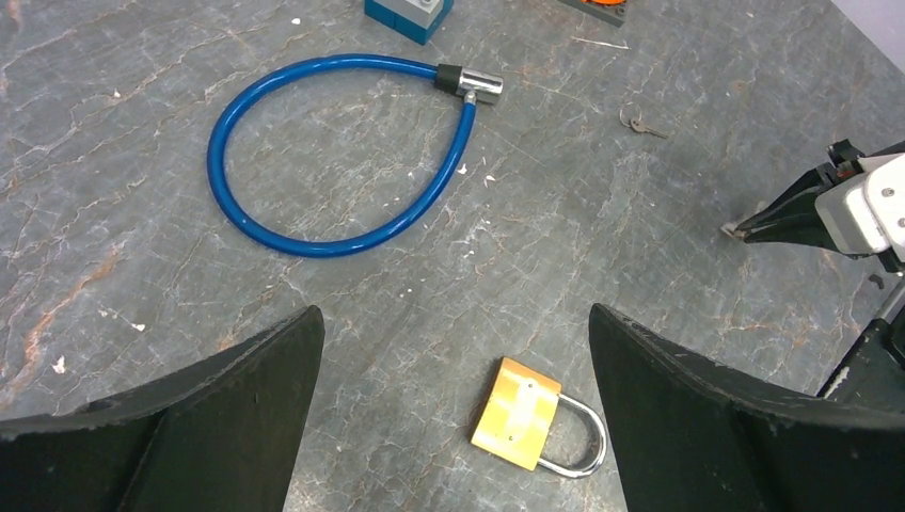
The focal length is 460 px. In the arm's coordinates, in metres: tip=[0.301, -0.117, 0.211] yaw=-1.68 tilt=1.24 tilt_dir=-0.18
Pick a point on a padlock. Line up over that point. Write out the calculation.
Padlock: at (526, 394)
Where the gripper would land: (403, 378)
Offset right in the picture ~ 0.088 m
Offset up in the picture ~ -0.012 m
Picture right, in the arm's axes = (cos(yaw), sin(yaw)) = (cos(-1.68), sin(-1.68)) = (-0.109, -0.994)
Picture up, in the arm's axes = (-sin(yaw), cos(yaw)) = (0.994, -0.109)
Move = offset right * picture right + offset up * picture up = 0.088 * (-0.109, -0.994) + (-0.012) * (0.994, -0.109) = (-0.022, -0.086) m
Goal = tip + move = (0.301, -0.117) + (-0.022, -0.086) = (0.279, -0.203) m
Distance to move = sqrt((-0.022)**2 + (-0.086)**2) = 0.089 m
Already lined up (within 0.02 m)? 0.089 >= 0.02, so no
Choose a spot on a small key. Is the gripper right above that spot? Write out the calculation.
Small key: at (636, 123)
Where the gripper would land: (403, 378)
Offset right in the picture ~ 0.224 m
Offset up in the picture ~ 0.251 m
Picture right, in the arm's axes = (cos(yaw), sin(yaw)) = (cos(-1.68), sin(-1.68)) = (-0.109, -0.994)
Picture up, in the arm's axes = (-sin(yaw), cos(yaw)) = (0.994, -0.109)
Move = offset right * picture right + offset up * picture up = 0.224 * (-0.109, -0.994) + 0.251 * (0.994, -0.109) = (0.225, -0.250) m
Goal = tip + move = (0.301, -0.117) + (0.225, -0.250) = (0.526, -0.367) m
Distance to move = sqrt(0.225**2 + (-0.250)**2) = 0.336 m
Lined up (within 0.02 m)? 0.336 >= 0.02, so no
